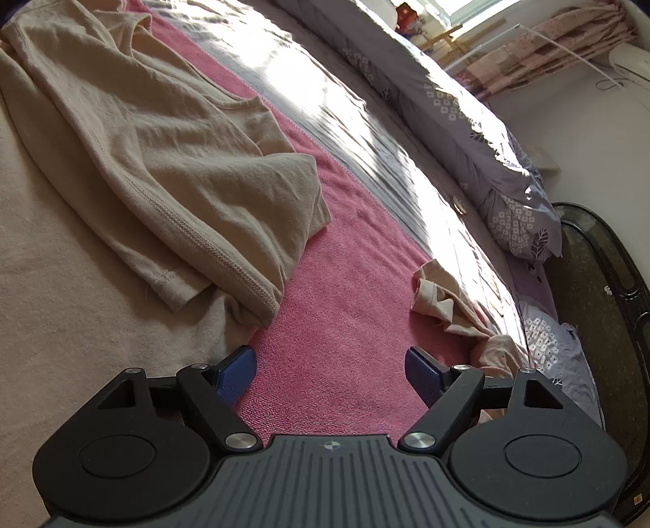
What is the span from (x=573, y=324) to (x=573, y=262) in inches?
11.03

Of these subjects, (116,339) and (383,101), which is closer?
(116,339)

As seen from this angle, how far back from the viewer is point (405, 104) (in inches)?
29.50

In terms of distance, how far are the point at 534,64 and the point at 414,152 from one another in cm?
172.8

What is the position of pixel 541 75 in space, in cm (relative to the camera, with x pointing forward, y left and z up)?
(136.5, -146.3, 142.0)

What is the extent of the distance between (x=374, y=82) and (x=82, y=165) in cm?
82.5

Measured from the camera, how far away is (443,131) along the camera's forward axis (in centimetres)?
76.5

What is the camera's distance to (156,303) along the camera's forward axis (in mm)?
126

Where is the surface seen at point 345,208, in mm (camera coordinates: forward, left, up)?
(320, -15, 76)

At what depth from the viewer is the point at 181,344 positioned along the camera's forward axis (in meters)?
0.13

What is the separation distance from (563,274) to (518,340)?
0.58m

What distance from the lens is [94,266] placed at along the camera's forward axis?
0.11 metres

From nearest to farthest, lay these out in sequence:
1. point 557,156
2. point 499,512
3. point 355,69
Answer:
point 499,512 < point 355,69 < point 557,156

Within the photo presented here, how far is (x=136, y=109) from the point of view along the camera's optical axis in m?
0.15

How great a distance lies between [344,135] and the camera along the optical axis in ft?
1.38

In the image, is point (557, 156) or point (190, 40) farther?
point (557, 156)

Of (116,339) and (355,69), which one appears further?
(355,69)

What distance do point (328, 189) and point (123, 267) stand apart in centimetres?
23.8

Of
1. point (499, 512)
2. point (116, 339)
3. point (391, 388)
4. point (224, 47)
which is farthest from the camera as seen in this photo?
point (224, 47)

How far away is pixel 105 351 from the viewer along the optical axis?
98 millimetres

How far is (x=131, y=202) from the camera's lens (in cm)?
12.2

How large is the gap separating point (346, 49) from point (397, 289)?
723mm

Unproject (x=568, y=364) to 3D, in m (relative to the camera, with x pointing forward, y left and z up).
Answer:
(0.626, -0.652, -0.234)
